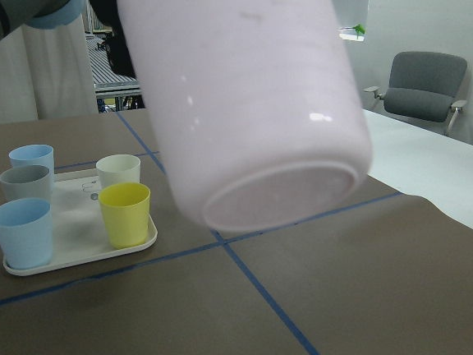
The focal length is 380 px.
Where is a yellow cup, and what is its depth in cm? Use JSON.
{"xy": [123, 211], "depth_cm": 53.6}
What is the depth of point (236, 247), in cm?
58.9
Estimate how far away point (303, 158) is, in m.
0.142
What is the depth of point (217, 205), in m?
0.160
